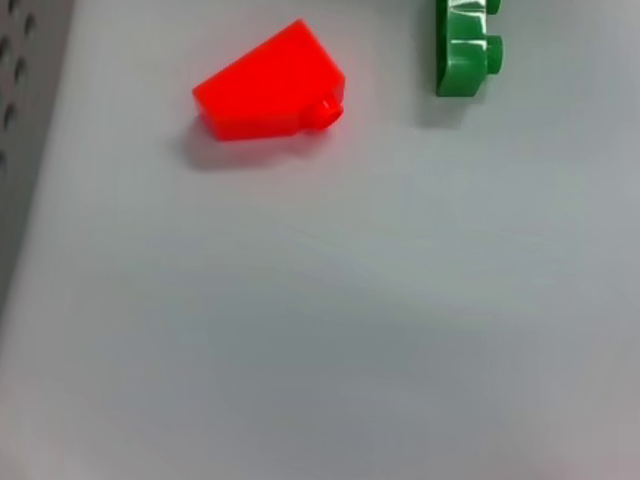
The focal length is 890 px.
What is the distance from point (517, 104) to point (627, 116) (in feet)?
0.085

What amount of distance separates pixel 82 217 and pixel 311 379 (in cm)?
6.7

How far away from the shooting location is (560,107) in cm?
22.1

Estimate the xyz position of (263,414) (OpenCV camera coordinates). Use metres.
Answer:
(-0.013, 0.040, 0.205)

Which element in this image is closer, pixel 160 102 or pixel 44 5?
pixel 44 5

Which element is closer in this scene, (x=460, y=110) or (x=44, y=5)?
(x=44, y=5)

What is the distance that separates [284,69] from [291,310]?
0.057 meters

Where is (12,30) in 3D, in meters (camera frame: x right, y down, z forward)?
(-0.061, -0.042, 0.174)

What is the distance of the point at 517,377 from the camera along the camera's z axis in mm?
208

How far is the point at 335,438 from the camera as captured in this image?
20.4 centimetres

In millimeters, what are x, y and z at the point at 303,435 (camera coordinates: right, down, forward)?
(-4, 44, 205)

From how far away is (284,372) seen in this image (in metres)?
0.207

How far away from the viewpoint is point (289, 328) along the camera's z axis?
0.687ft

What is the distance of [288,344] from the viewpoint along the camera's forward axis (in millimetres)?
209

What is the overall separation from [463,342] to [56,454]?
9.6 cm

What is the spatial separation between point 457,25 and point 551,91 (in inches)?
1.19

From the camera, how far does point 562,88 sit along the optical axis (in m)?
0.222

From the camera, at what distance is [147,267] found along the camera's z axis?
21.2 centimetres

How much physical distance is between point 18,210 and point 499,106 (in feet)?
0.383

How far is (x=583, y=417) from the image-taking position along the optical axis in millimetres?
206
